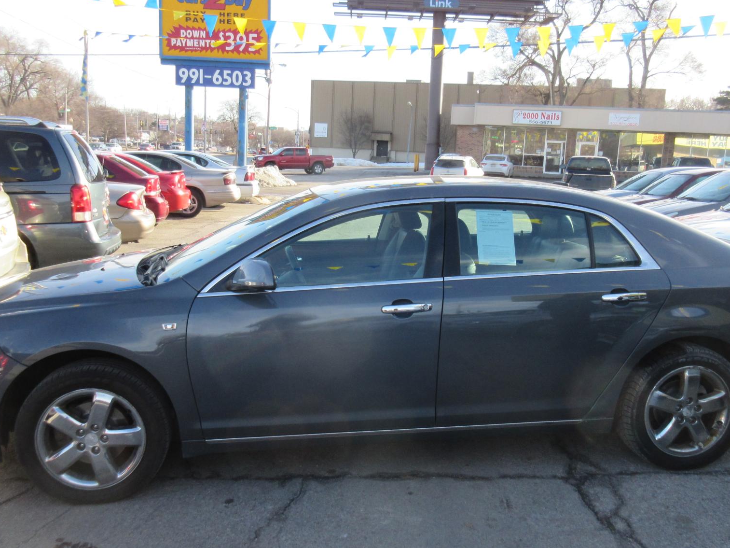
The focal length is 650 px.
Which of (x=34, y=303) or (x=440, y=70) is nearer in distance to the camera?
(x=34, y=303)

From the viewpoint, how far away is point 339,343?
322 centimetres

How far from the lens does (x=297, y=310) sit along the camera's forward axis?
3.21 metres

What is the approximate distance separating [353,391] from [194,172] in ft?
47.1

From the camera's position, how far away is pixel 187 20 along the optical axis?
931 inches

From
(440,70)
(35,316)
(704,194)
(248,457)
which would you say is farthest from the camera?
(440,70)

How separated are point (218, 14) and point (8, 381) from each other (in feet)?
73.4

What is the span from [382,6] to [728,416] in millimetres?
38804

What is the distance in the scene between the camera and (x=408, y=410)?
3.34m

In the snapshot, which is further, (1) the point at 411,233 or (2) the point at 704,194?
(2) the point at 704,194

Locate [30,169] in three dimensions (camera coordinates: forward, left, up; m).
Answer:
(6.84, 3.48, 1.09)

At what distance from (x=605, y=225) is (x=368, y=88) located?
6778 centimetres

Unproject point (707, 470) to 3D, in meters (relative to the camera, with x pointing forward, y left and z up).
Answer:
(3.60, -1.91, -1.09)

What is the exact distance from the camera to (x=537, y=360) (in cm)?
336

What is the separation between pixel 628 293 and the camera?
3402 millimetres

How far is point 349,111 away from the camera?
6832cm

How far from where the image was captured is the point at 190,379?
10.4 ft

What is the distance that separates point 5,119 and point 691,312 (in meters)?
6.78

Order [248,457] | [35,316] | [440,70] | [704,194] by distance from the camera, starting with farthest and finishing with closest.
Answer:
[440,70] > [704,194] > [248,457] > [35,316]

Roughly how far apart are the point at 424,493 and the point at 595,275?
1.45 m

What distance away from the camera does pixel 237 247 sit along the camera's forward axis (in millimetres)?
3376

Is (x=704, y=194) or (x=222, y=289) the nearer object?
(x=222, y=289)

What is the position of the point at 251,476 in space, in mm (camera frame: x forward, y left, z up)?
(3526, 609, -1086)
